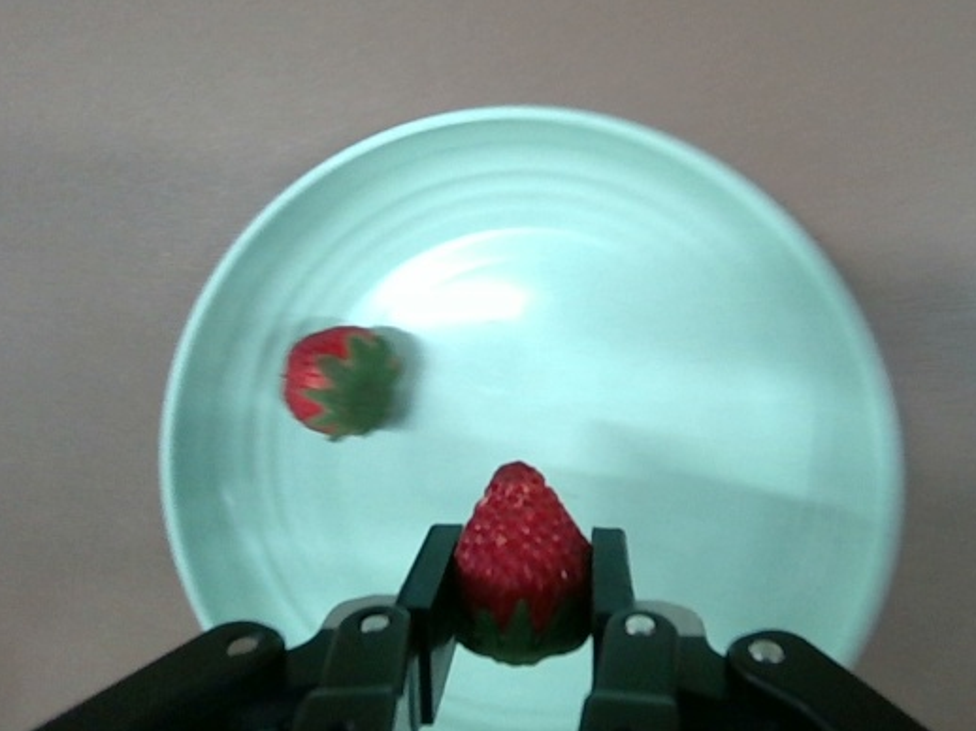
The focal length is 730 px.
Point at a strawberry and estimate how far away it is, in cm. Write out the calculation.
Position in the image: (520, 547)
Edge pixels: (522, 462), (522, 664)
Apparent size = 664 - 462 = 202 px
Actual size ~ 3.9 cm
Distance = focal length * actual size / apparent size = 730 * 3.9 / 202 = 14.1 cm
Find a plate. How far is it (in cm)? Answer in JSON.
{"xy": [754, 428], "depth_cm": 20.7}
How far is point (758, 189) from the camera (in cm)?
20.9
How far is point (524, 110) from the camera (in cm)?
19.0
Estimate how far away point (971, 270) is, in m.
0.205
